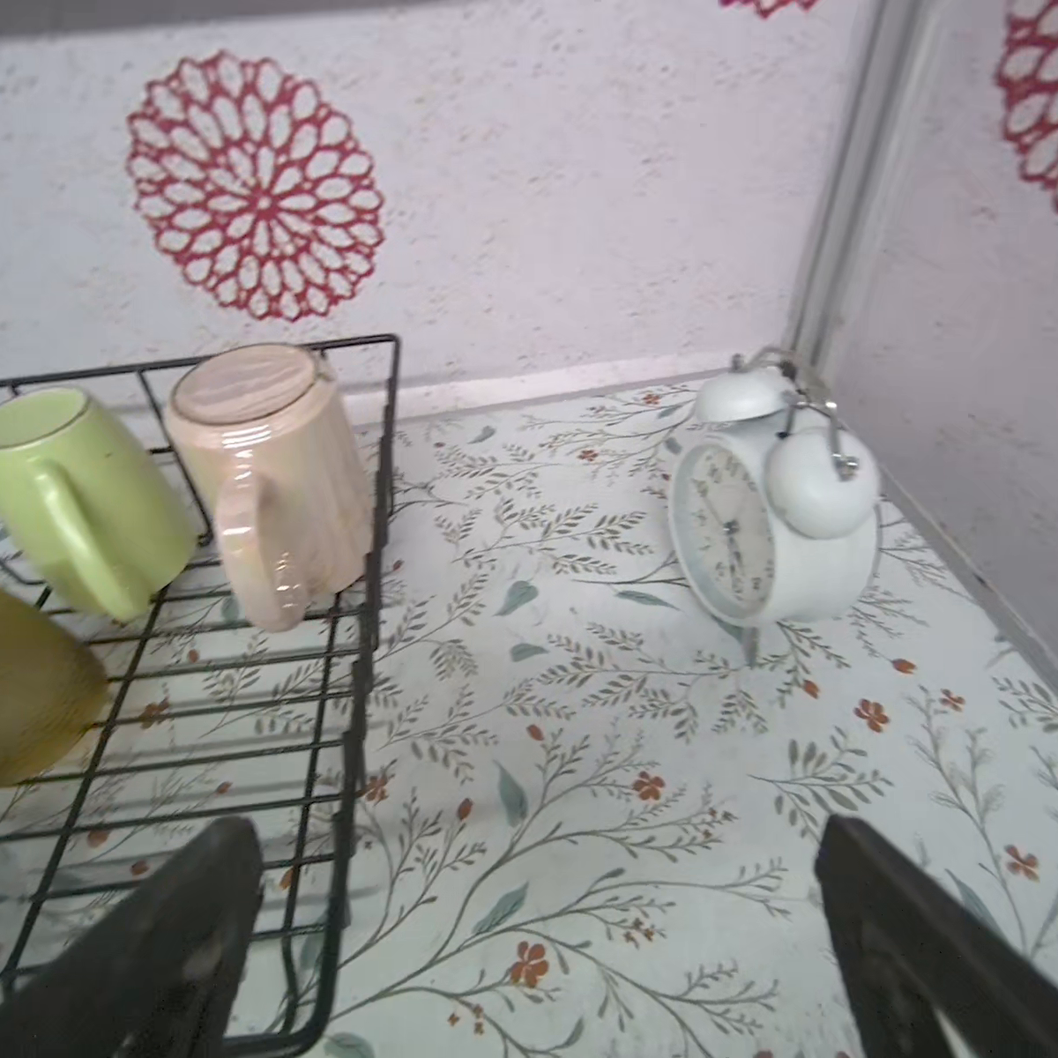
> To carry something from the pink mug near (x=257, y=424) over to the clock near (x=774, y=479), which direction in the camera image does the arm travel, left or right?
right
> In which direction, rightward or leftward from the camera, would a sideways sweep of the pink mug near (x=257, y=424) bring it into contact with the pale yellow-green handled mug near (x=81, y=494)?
leftward
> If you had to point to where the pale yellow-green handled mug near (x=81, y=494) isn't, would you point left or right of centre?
right
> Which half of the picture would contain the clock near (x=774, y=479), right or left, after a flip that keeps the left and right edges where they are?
right
